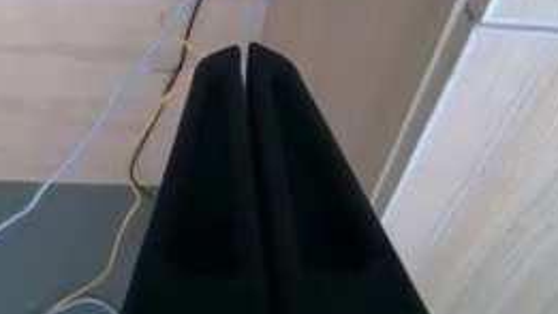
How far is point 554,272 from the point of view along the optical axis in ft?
1.655

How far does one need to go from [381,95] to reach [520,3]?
120 mm

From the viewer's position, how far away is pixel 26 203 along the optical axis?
43.50 inches

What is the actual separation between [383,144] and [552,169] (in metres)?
0.095

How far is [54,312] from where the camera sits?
1022mm

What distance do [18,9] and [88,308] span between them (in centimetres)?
44.8

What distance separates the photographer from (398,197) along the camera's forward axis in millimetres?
445

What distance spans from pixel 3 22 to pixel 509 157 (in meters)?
0.707

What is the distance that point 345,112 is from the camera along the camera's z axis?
541 mm

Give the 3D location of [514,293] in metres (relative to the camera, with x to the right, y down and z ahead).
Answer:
(0.157, 0.094, 0.525)

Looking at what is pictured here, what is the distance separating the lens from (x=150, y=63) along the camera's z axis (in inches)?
37.92

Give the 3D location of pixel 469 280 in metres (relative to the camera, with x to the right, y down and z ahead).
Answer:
(0.124, 0.084, 0.511)

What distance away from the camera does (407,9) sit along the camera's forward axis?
0.426 m

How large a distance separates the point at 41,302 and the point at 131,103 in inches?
12.65

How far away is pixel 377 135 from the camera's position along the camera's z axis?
0.471 meters

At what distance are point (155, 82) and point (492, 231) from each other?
2.048 ft

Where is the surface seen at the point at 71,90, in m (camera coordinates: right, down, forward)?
(-0.307, -0.093, 0.998)

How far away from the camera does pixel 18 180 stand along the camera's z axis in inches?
44.76
